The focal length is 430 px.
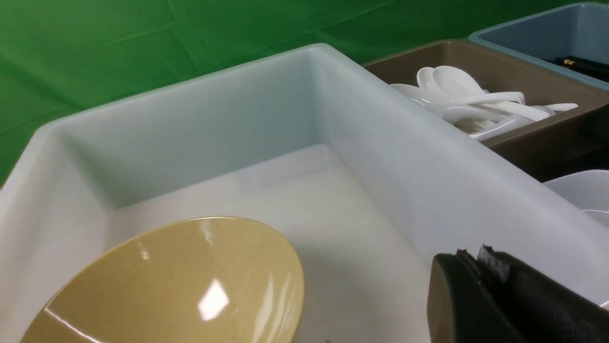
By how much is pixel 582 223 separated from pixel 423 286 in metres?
0.186

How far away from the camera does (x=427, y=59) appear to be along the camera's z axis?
0.683 m

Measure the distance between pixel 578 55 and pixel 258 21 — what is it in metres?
0.530

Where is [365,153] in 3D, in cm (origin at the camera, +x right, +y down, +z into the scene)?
(7.0, -2.8, 50.6)

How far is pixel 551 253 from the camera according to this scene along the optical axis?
253mm

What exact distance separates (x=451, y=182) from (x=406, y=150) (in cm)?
7.1

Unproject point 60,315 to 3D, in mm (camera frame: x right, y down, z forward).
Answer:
(-201, 113, 354)

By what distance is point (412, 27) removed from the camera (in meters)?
0.674

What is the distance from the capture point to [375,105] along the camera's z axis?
0.444 m

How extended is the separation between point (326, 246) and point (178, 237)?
0.158m

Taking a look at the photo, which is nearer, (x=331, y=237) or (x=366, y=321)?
(x=366, y=321)

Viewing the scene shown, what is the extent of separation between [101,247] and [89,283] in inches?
6.95

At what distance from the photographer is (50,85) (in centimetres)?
56.9

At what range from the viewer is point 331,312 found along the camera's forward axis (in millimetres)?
397

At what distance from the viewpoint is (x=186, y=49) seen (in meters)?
0.595

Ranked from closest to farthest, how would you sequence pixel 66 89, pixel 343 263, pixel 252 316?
pixel 252 316, pixel 343 263, pixel 66 89

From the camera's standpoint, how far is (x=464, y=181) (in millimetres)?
320

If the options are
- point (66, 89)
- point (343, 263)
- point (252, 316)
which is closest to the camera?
point (252, 316)

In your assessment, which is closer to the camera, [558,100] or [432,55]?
[558,100]

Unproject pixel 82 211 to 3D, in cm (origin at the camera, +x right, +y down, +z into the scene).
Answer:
(-27.4, 4.2, 53.0)

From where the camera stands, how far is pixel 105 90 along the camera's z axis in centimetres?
59.3

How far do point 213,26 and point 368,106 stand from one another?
0.871 feet

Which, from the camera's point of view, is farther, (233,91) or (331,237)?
(233,91)
